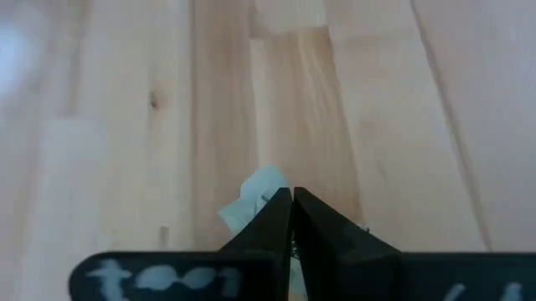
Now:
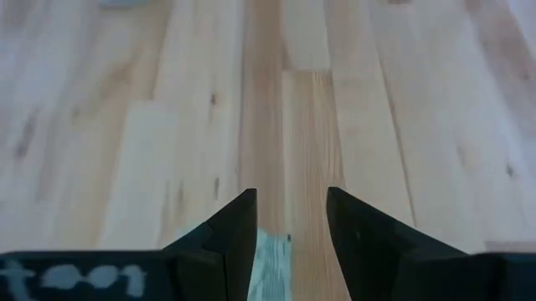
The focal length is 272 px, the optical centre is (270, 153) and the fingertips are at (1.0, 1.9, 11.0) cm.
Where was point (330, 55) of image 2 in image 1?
[324, 5]
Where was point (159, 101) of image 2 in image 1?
[81, 116]
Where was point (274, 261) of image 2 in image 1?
out of view
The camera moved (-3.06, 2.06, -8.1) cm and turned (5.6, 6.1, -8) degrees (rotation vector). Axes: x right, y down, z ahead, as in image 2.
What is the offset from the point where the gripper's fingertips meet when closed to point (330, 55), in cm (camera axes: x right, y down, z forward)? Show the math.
Match in image 1: (324, 5)
Lens distortion: small
With the camera's turn undone = (324, 5) rotated by (-5.6, -6.1, 8) degrees = (310, 46)
Shift in x = 310 − 330 = -20 px
Pixels from centre = 310 − 270 = 40 px
Depth = (focal length × move right − pixels from centre × move ahead) / shift = (272 × (-3.06) − 40 × (-8.1)) / (-20) = (-832.32 − (-324)) / (-20) = -508.32 / (-20) = 25.4 cm
Right of the camera = (x − centre x) × depth / focal length = (330 − 270) × 25.4 / 272 = 5.6 cm
Down from the camera = (y − centre y) × depth / focal length = (55 − 153) × 25.4 / 272 = -9.2 cm
From the fingertips = (right, down, depth) − fingertips = (5.6, -9.2, 25.4) − (1.0, 1.9, 11.0) = (4.6, -11.1, 14.4) cm
Would the fingertips close on that exact spot? no
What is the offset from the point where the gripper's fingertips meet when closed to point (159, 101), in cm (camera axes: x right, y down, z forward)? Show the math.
Match in image 1: (81, 116)
Lens distortion: small
With the camera's turn undone = (81, 116) rotated by (-5.6, -6.1, 8) degrees = (44, 111)
Shift in x = 44 − 159 = -115 px
Pixels from centre = 44 − 270 = -226 px
Depth = (focal length × move right − pixels from centre × move ahead) / shift = (272 × (-3.06) − (-226) × (-8.1)) / (-115) = (-832.32 − 1830.6) / (-115) = -2662.92 / (-115) = 23.2 cm
Right of the camera = (x − centre x) × depth / focal length = (159 − 270) × 23.2 / 272 = -9.5 cm
Down from the camera = (y − centre y) × depth / focal length = (101 − 153) × 23.2 / 272 = -4.4 cm
From the fingertips = (right, down, depth) − fingertips = (-9.5, -4.4, 23.2) − (1.0, 1.9, 11.0) = (-10.5, -6.3, 12.2) cm
Would the fingertips close on that exact spot? no
